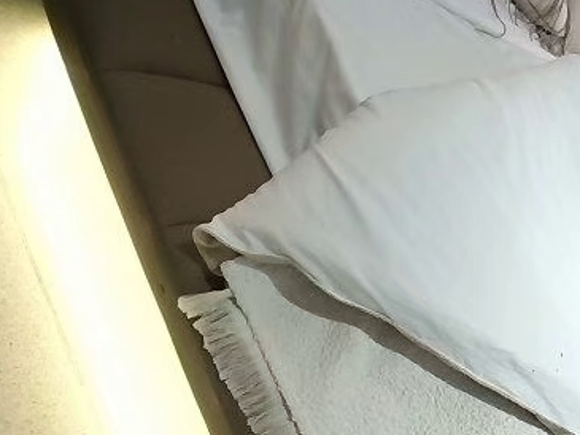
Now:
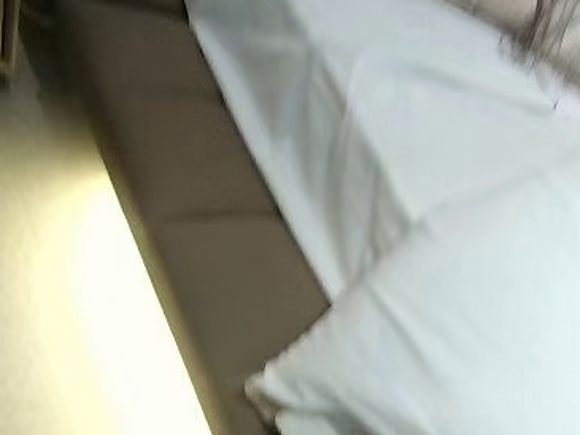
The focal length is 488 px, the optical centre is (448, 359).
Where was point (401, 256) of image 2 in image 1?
[348, 130]
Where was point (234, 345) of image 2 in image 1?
[179, 201]
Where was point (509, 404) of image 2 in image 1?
[434, 267]
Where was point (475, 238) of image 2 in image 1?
[417, 125]
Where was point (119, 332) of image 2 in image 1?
[53, 184]
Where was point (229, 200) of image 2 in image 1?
[176, 62]
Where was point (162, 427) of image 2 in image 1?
[98, 282]
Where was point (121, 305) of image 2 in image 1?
[55, 157]
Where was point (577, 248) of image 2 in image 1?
[506, 150]
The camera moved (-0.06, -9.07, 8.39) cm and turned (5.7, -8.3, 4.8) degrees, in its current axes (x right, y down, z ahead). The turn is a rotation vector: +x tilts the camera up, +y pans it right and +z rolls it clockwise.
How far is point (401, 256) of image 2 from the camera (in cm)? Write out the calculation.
Match in image 1: (348, 130)
Lens distortion: small
Corrected for the turn = (348, 130) rotated by (-5.7, 8.3, -4.8) degrees = (407, 196)
Disparity in y = 196 - 256 = -60 px
Pixels from centre = 196 - 359 = -163 px
Depth = (focal length * move down - pixels from centre * move ahead) / disparity = (488 * (-9.07) - (-163) * 8.39) / (-60) = (-4426.16 - (-1367.57)) / (-60) = -3058.59 / (-60) = 51.0 cm
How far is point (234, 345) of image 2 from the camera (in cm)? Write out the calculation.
Match in image 1: (179, 201)
Lens distortion: small
Corrected for the turn = (179, 201) rotated by (-5.7, 8.3, -4.8) degrees = (261, 280)
Disparity in y = 280 - 345 = -65 px
Pixels from centre = 280 - 359 = -79 px
Depth = (focal length * move down - pixels from centre * move ahead) / disparity = (488 * (-9.07) - (-79) * 8.39) / (-65) = (-4426.16 - (-662.81)) / (-65) = -3763.35 / (-65) = 57.9 cm
